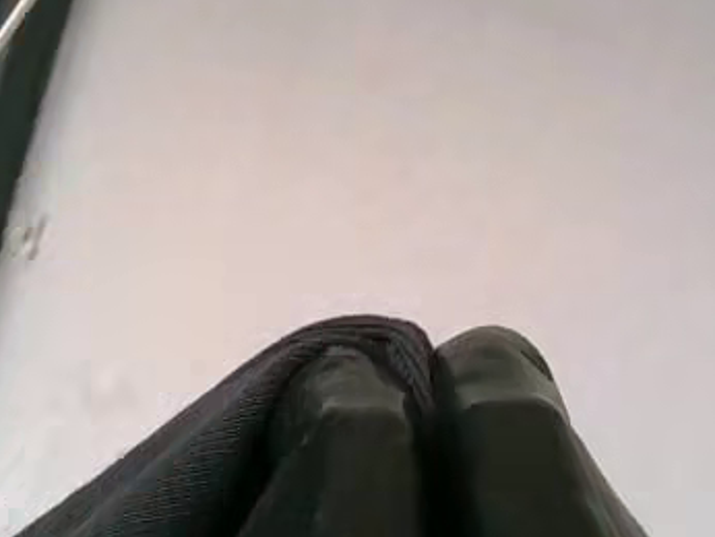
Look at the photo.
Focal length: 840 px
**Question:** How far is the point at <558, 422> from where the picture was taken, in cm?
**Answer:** I'd estimate 7.2 cm.

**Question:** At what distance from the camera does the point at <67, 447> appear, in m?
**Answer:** Around 0.612 m.

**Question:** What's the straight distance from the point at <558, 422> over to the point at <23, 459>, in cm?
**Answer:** approx 63.2 cm

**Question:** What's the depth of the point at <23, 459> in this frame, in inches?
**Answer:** Approximately 24.7 in.

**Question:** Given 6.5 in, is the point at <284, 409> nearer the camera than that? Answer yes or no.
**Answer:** yes

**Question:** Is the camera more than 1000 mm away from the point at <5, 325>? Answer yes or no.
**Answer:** no

